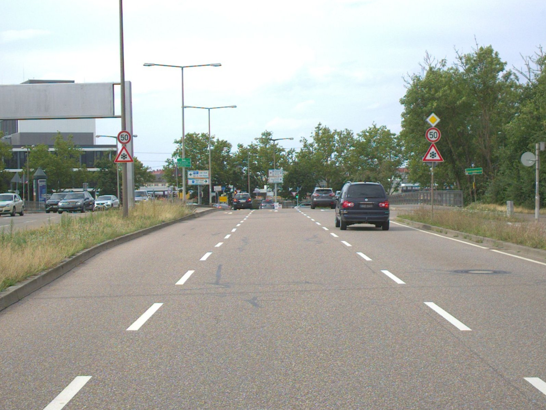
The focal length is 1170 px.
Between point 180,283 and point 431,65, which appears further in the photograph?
point 431,65

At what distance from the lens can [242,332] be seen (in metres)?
12.3

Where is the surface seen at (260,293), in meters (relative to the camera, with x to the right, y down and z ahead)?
(-0.18, 1.26, 16.86)

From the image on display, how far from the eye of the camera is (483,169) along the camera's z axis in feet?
238

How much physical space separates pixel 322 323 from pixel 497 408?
4934mm

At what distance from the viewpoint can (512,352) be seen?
35.6 ft

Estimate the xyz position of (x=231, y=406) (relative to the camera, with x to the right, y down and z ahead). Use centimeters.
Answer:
(-29, 138, 813)

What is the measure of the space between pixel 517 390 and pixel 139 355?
11.5 ft

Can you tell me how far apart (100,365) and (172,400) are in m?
1.70

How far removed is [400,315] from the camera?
13880 millimetres

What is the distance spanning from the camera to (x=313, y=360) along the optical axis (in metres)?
10.3

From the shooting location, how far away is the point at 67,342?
37.4 ft

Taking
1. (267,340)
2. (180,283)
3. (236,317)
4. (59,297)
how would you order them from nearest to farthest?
1. (267,340)
2. (236,317)
3. (59,297)
4. (180,283)

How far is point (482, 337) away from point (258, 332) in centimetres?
230

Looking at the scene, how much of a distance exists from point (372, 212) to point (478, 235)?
637 cm

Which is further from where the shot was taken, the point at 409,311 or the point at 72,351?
the point at 409,311

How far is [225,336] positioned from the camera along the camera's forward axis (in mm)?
11919

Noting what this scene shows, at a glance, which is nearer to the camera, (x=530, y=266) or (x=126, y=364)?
(x=126, y=364)

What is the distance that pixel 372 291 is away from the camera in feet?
56.0

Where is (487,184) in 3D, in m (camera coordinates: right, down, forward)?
(13.67, -1.27, 74.84)

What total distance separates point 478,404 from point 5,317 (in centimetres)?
701

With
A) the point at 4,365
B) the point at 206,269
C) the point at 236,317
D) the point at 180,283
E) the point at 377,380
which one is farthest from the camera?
the point at 206,269

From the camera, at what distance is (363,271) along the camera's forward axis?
21.2m
